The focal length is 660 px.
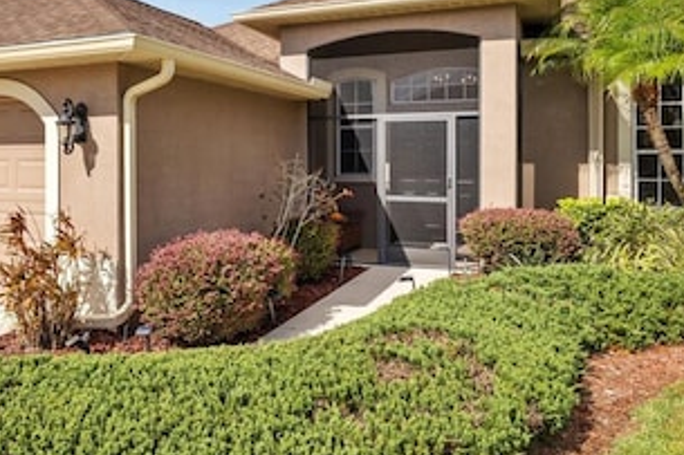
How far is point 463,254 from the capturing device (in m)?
11.4

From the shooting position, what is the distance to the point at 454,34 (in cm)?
1117

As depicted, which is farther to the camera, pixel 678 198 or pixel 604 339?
pixel 678 198

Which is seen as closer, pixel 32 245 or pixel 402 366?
pixel 402 366

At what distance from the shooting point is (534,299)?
691cm

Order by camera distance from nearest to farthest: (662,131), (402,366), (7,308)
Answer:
(402,366), (7,308), (662,131)

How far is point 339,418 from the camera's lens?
3.91 m

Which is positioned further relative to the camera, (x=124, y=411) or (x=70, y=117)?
(x=70, y=117)

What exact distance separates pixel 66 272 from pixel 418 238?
639cm

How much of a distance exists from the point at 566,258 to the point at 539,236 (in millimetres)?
495

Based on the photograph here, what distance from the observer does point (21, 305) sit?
238 inches

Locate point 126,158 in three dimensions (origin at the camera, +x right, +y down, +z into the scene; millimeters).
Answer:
(-2279, -727, 6626)

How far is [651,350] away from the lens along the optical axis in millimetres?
6964

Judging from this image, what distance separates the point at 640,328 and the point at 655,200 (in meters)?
5.30

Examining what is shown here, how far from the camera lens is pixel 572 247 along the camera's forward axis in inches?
392

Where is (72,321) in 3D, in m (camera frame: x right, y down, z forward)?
(-2.77, 0.98, 6.48)

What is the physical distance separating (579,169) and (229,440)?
9.58m

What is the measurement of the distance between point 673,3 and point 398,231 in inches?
196

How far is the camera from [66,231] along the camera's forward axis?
6594 millimetres

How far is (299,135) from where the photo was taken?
454 inches

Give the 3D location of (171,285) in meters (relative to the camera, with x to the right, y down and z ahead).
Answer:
(-1.72, 0.58, 6.46)

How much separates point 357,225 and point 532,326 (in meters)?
5.60

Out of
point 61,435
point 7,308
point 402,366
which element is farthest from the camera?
point 7,308
